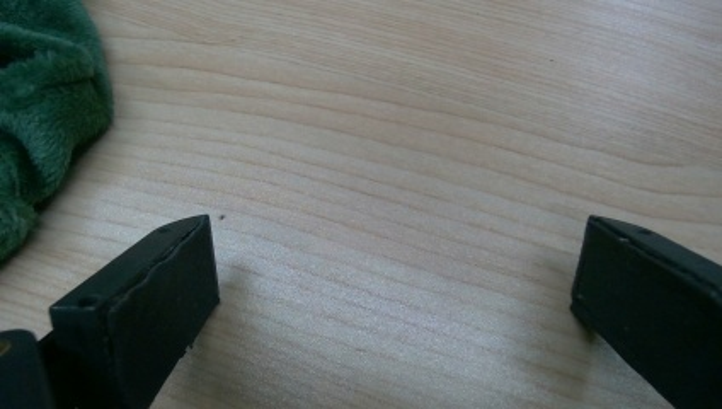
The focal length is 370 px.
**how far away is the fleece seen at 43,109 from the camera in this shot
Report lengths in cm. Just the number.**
10.4

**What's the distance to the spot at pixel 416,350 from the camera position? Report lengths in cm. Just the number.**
9.0

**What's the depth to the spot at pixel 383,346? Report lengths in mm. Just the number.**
91

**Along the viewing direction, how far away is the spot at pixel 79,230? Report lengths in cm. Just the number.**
10.5

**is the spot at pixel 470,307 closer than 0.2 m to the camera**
yep

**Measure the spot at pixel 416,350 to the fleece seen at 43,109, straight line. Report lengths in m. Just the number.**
0.121

